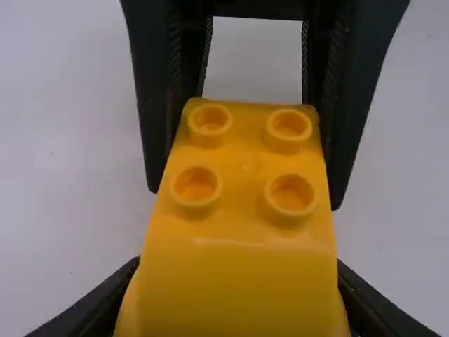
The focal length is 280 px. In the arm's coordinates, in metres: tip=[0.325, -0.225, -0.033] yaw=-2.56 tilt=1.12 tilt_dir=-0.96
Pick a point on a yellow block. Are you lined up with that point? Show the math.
Yellow block: at (245, 218)
Where the gripper would land if it went straight down: (231, 270)
Error right in the image ≈ 0.006 m
Error up in the image ≈ -0.006 m (as if seen from straight overhead; perspective puts the point's pixel above the landing spot)
Image right, in the arm's axes = (cos(yaw), sin(yaw)) = (cos(-2.56), sin(-2.56)) = (-0.836, -0.549)
Image up, in the arm's axes = (-sin(yaw), cos(yaw)) = (0.549, -0.836)
Move = error right × image right + error up × image up = 0.006 × (-0.836, -0.549) + (-0.006) × (0.549, -0.836) = (-0.008, 0.002) m
Target = tip + move = (0.325, -0.225) + (-0.008, 0.002) = (0.317, -0.223) m
Distance to move = √((-0.008)² + 0.002²) = 0.008 m
Lined up (within 0.02 m)? 0.008 < 0.02, so yes
